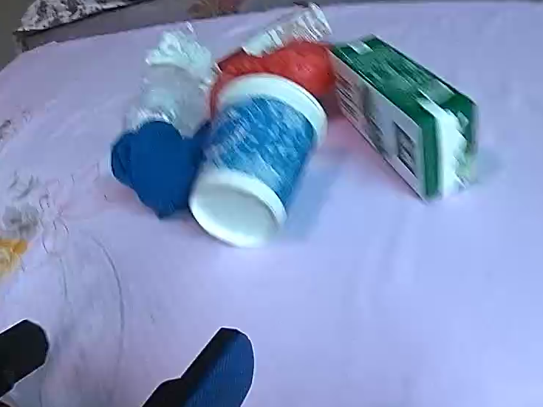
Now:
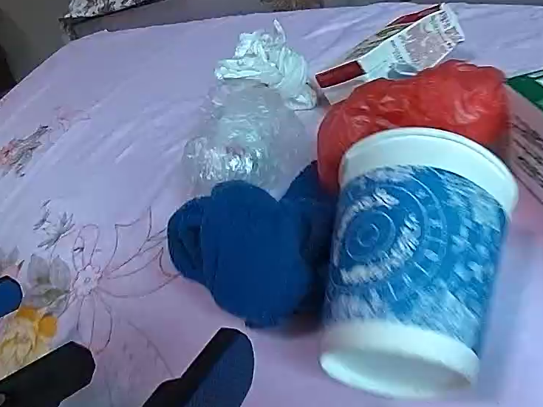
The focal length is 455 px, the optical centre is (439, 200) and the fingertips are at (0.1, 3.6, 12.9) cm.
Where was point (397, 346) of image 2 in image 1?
[226, 181]
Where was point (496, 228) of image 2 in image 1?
[301, 131]
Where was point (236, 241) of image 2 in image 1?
[153, 156]
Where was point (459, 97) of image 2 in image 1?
[295, 61]
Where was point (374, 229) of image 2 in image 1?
[224, 130]
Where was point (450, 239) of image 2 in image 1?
[266, 132]
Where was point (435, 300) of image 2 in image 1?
[251, 161]
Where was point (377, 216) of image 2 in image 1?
[228, 123]
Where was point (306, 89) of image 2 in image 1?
[210, 72]
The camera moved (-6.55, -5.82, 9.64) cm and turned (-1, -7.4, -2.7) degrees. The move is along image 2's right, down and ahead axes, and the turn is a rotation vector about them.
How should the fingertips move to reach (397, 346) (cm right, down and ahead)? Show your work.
Same point in image 1: (226, 181)
Lens distortion: large, but it mostly cancels out here
Without the rotation = (226, 181) rotated by (1, 7.4, 2.7) degrees = (295, 166)
Parallax in y = 166 - 346 = -180 px
Pixels from centre = 166 - 200 = -34 px
Depth = (focal length * move down - pixels from centre * move ahead) / parallax = (455 * (-5.82) - (-34) * 9.64) / (-180) = (-2648.1 - (-327.76)) / (-180) = -2320.34 / (-180) = 12.9 cm
Right of the camera: about -1.3 cm
Down from the camera: about 4.3 cm
From the fingertips = (right, down, depth) - fingertips = (-1.3, 4.3, 12.9) - (0.1, 3.6, 12.9) = (-1.4, 0.7, 0.0) cm
If I closed now, would that point be between the fingertips? yes
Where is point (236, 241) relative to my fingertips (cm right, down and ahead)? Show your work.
Same point in image 1: (153, 156)
Lens distortion: too large to triangulate
Estimated depth: about 15.9 cm
Right of the camera: about -7.7 cm
Down from the camera: about 1.5 cm
From the fingertips = (right, down, depth) - fingertips = (-7.7, 1.5, 15.9) - (0.1, 3.6, 12.9) = (-7.8, -2.1, 3.0) cm
If I closed now, would that point be between the fingertips? no
